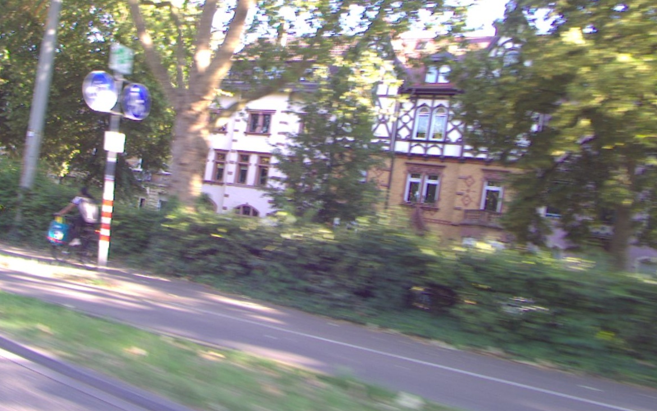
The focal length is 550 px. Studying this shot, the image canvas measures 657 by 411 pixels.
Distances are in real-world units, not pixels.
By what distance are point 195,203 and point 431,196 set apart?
96.3 feet

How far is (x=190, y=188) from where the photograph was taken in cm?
1165

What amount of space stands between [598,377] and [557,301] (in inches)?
43.1

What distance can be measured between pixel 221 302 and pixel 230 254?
1.97 metres

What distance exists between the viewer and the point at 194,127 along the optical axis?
1180 cm

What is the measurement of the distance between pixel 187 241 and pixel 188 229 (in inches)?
10.6

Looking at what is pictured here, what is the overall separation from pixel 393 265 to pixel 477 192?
83.5 feet

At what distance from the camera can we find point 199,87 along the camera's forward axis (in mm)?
11770

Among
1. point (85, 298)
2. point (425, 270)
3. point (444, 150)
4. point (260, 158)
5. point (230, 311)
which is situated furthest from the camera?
point (260, 158)

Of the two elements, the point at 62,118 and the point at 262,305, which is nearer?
the point at 262,305

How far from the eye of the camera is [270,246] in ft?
33.9

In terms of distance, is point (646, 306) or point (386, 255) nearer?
point (646, 306)

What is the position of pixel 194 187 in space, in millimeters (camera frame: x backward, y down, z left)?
(-11714, -384, 2899)

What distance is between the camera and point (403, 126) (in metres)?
35.4

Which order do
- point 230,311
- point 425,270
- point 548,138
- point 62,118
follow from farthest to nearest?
point 62,118 → point 548,138 → point 425,270 → point 230,311

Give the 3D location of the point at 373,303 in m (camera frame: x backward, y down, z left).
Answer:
(-8.94, 1.51, -0.71)

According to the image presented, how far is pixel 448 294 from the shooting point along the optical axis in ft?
31.7

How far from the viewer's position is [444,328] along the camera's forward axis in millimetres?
8592

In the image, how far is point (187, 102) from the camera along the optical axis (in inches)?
467

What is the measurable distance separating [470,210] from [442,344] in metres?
25.5

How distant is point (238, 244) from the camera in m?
10.5

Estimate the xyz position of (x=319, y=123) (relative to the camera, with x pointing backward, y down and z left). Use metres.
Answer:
(-21.81, -3.05, 0.39)

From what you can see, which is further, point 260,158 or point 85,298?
point 260,158
